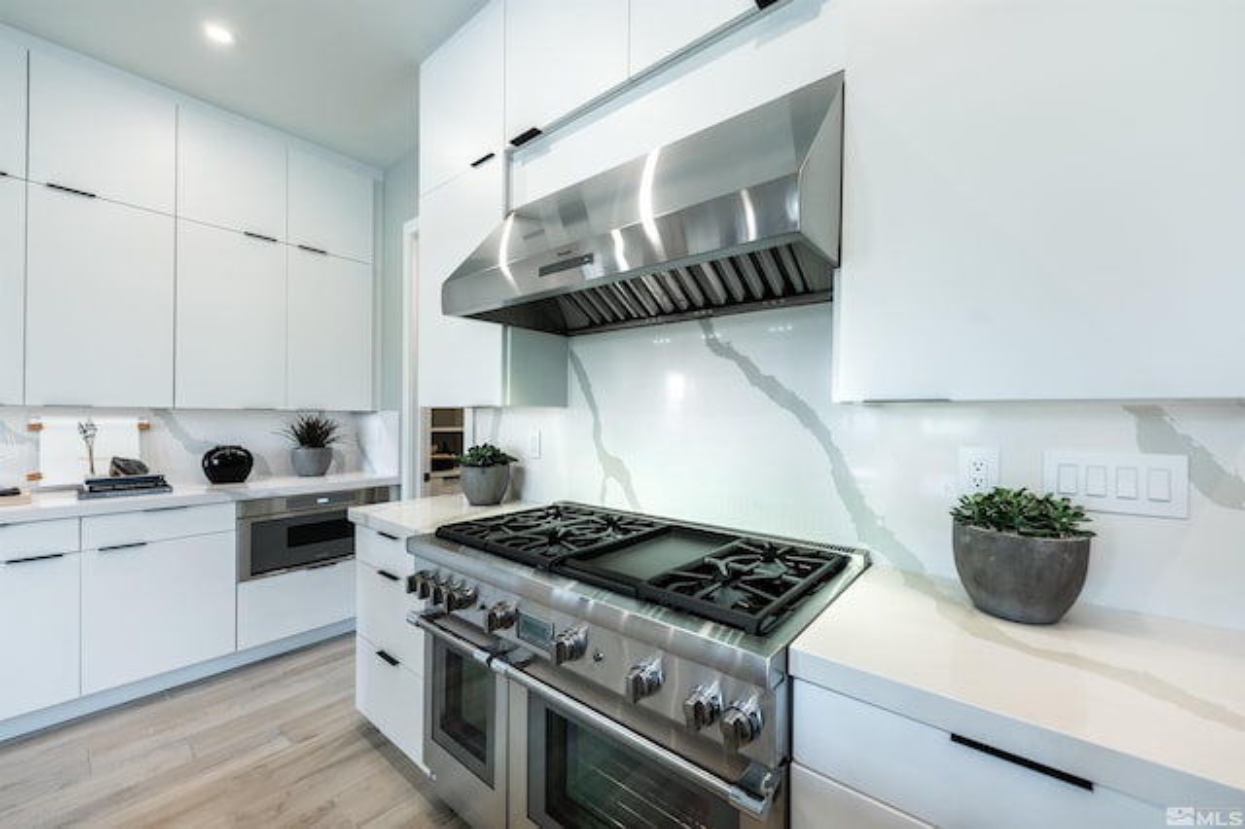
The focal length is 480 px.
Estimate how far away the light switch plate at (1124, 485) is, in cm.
97.4
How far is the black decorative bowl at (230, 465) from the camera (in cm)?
266.0
